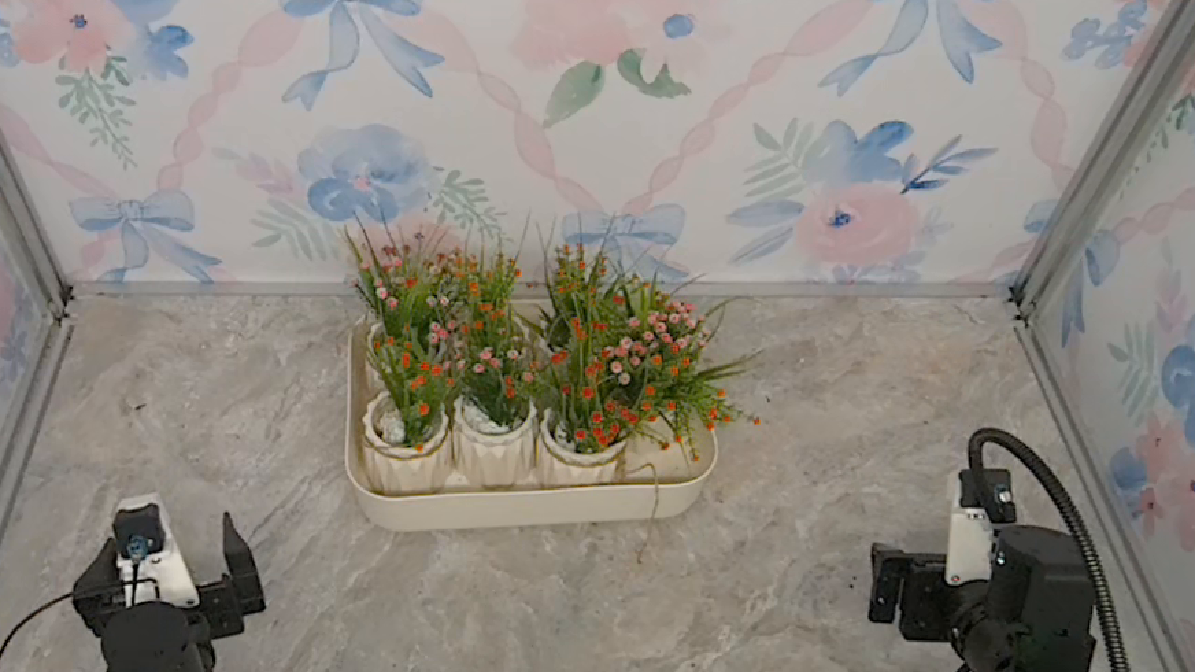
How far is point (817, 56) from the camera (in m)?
1.037
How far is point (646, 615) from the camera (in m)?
0.974
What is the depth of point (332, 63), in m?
1.044
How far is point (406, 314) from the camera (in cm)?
101.5
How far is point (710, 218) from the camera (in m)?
1.203
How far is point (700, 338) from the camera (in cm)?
98.8
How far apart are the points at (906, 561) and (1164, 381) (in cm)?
43.3
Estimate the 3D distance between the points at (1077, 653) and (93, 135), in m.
1.023
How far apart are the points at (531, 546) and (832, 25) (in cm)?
59.5
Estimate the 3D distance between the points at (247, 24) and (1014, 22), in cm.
75.4
